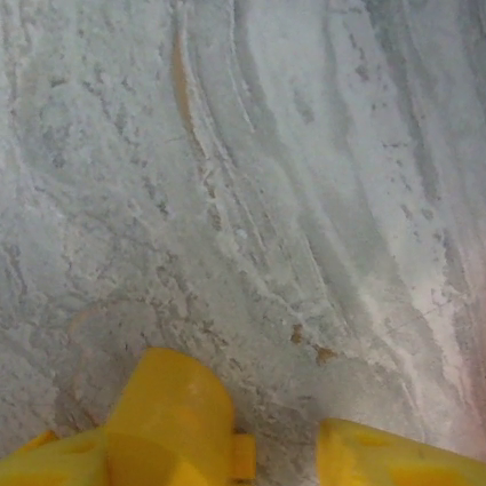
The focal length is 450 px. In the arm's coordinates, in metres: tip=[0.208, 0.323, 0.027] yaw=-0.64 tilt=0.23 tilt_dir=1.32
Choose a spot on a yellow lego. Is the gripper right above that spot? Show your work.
Yellow lego: pixel (180, 440)
Where the gripper would land: (226, 443)
Offset right in the image ≈ -0.006 m
Offset up in the image ≈ 0.012 m
Image right, in the arm's axes = (cos(yaw), sin(yaw)) = (cos(-0.64), sin(-0.64)) = (0.802, -0.597)
Image up, in the arm's axes = (-sin(yaw), cos(yaw)) = (0.597, 0.802)
Move = offset right × image right + offset up × image up = -0.006 × (0.802, -0.597) + 0.012 × (0.597, 0.802) = (0.002, 0.013) m
Goal = tip + move = (0.208, 0.323) + (0.002, 0.013) = (0.210, 0.336) m
Length of the move = √(0.002² + 0.013²) = 0.013 m
Lined up (within 0.02 m)? 0.013 < 0.02, so yes
